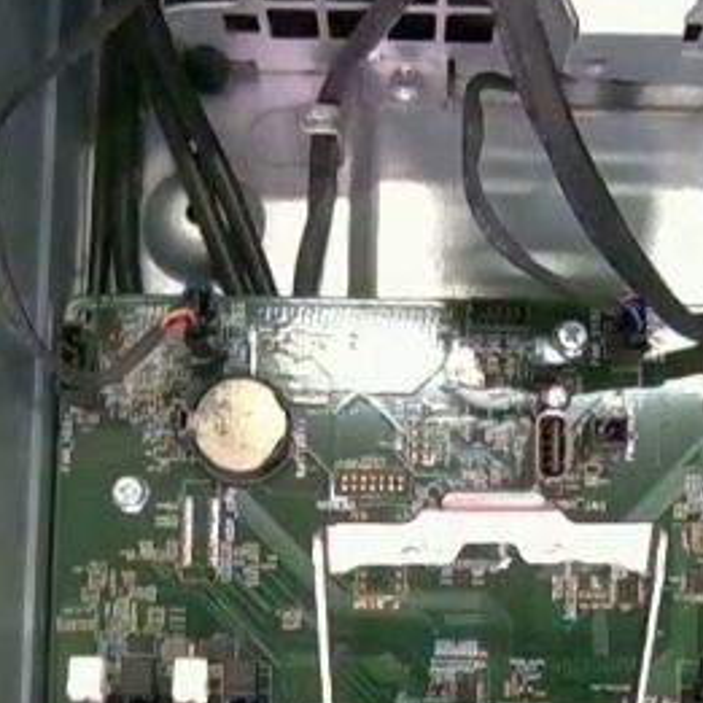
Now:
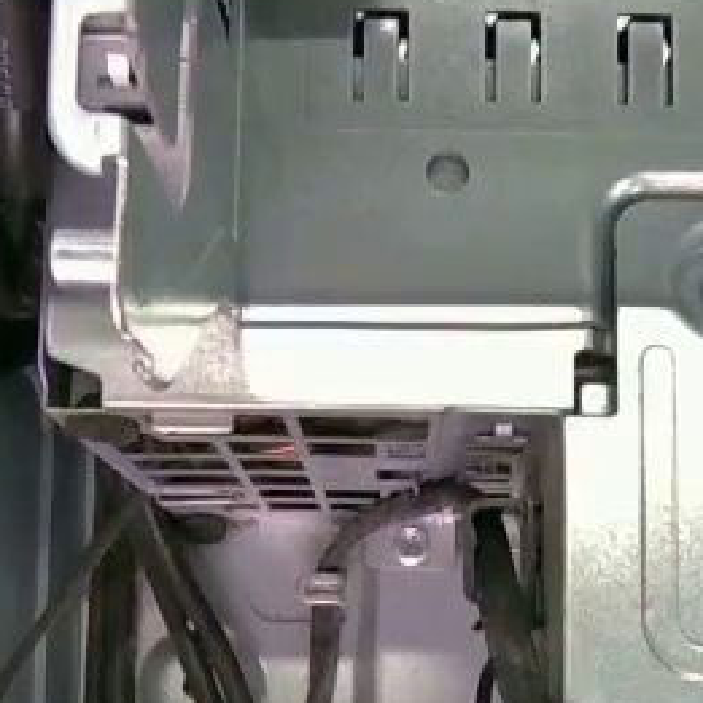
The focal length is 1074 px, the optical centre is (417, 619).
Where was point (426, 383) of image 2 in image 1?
out of view
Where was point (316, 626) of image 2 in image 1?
[314, 158]
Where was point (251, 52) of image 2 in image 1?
out of view
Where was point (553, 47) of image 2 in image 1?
out of view
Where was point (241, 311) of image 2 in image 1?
out of view
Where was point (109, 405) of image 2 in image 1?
out of view
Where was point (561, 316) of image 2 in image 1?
out of view
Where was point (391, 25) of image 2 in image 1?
out of view
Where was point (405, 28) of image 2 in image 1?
out of view
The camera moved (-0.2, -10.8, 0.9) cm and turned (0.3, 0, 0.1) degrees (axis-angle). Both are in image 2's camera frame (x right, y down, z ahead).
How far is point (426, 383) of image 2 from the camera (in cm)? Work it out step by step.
Match in image 1: out of view, so can't triangulate
Estimated depth: about 15.1 cm
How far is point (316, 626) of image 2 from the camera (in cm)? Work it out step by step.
Match in image 1: (314, 158)
Lens distortion: small
Without the rotation = (314, 158) rotated by (-0.3, 0, -0.1) degrees = (313, 165)
Disparity in y = 165 - 626 = -461 px
Pixels from centre = 165 - 619 = -454 px
Depth = (focal length * move down - pixels from centre * move ahead) / disparity = (1074 * (-10.8) - (-454) * 0.9) / (-461) = (-11599.2 - (-408.6)) / (-461) = -11190.6 / (-461) = 24.3 cm
